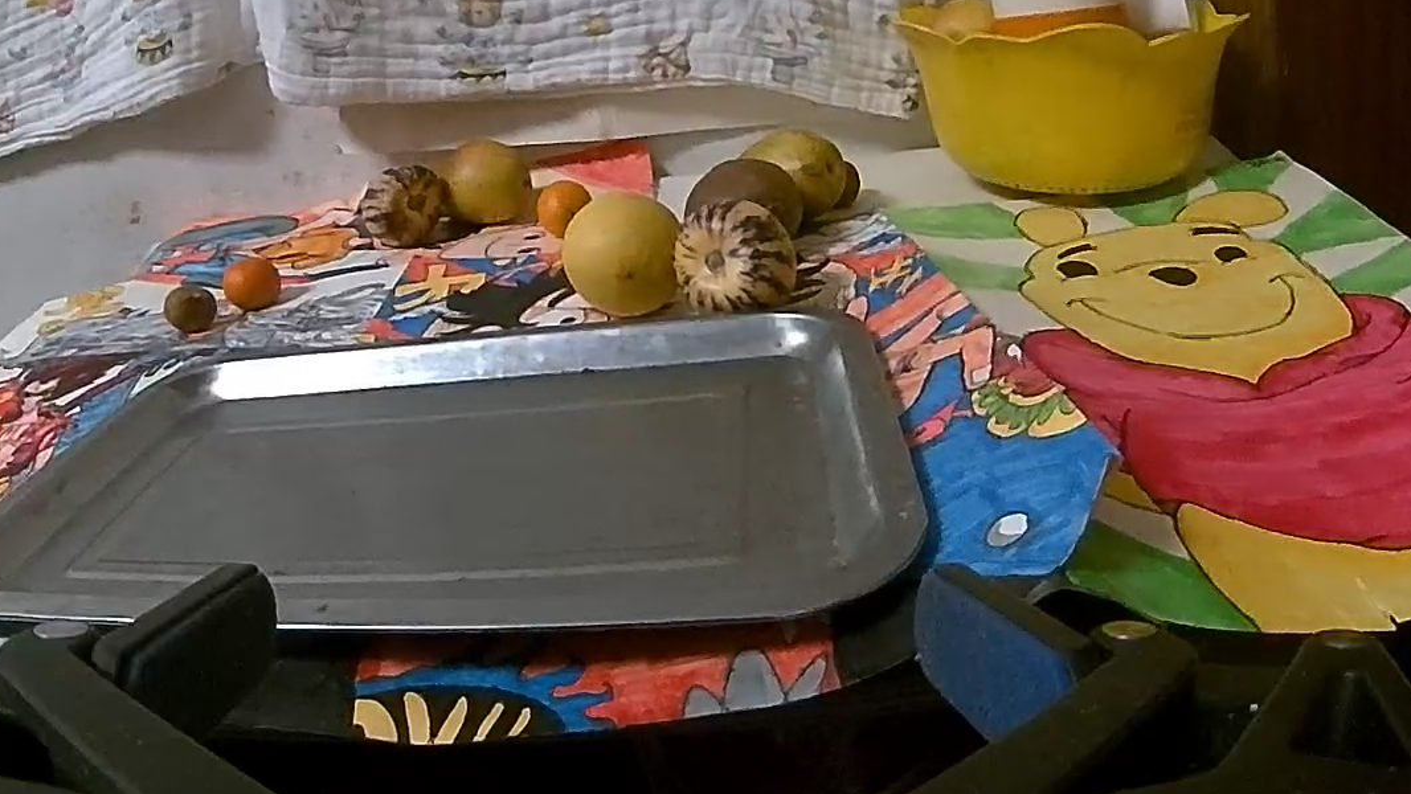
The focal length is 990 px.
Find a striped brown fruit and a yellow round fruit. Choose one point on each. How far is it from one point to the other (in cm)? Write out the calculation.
Striped brown fruit: at (733, 261), depth ≈ 39.6 cm
Yellow round fruit: at (617, 249), depth ≈ 42.3 cm
Gap across the image ≈ 4.7 cm
Depth gap = 42.3 - 39.6 = 2.7 cm
Straight-line distance = √(gap across the image² + depth gap²) = √(4.7² + 2.7²) = 5.4 cm
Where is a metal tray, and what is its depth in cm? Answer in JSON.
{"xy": [683, 470], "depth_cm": 30.8}
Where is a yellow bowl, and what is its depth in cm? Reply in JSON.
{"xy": [1080, 111], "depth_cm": 45.6}
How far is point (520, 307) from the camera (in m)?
0.484
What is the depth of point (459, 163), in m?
0.620
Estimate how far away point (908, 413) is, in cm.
29.0
